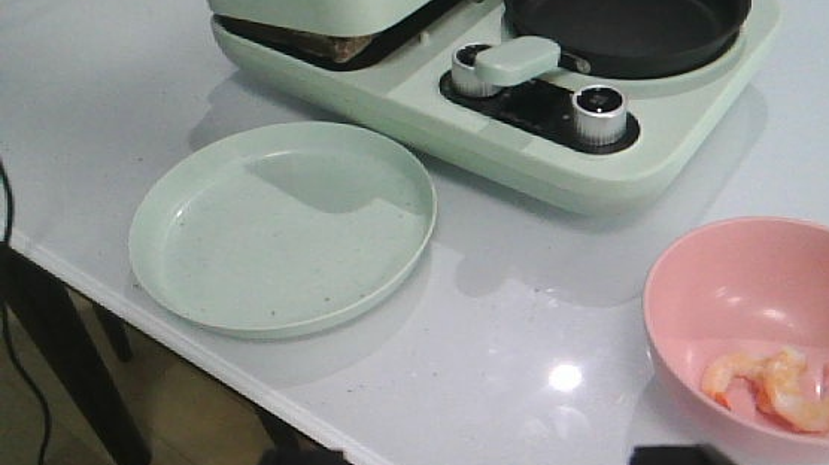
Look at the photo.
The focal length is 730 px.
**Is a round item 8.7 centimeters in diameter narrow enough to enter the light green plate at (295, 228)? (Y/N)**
Y

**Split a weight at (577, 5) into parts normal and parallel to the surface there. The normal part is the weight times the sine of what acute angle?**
roughly 88 degrees

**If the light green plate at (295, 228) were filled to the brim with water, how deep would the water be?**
roughly 1.7 centimeters

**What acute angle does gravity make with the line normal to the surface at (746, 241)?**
roughly 58 degrees

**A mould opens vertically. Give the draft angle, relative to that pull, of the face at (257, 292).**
roughly 89 degrees

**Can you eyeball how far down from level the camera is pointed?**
roughly 44 degrees

